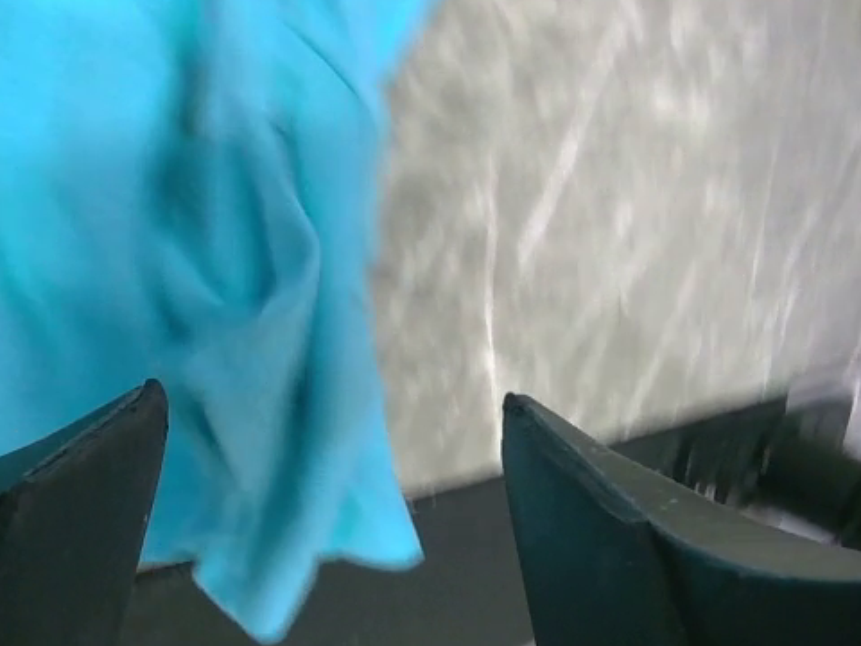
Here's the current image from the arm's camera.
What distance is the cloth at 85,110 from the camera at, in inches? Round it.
Approx. 8 inches.
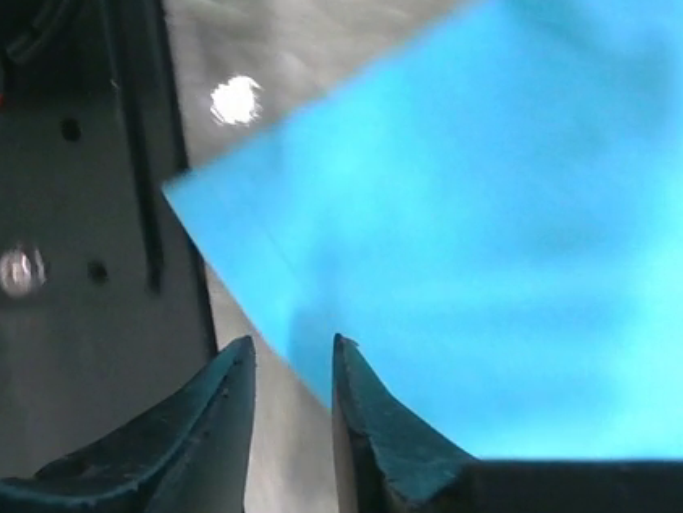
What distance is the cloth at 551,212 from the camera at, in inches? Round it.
Approx. 7 inches.
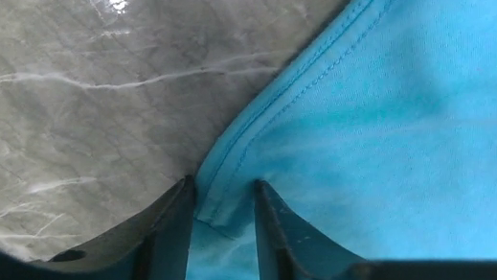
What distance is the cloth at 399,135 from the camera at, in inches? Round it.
Approx. 6 inches.
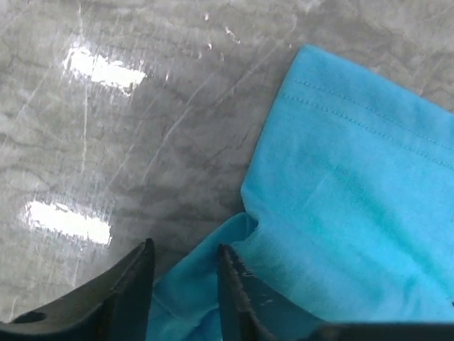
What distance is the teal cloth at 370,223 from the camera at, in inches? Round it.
Approx. 6 inches.
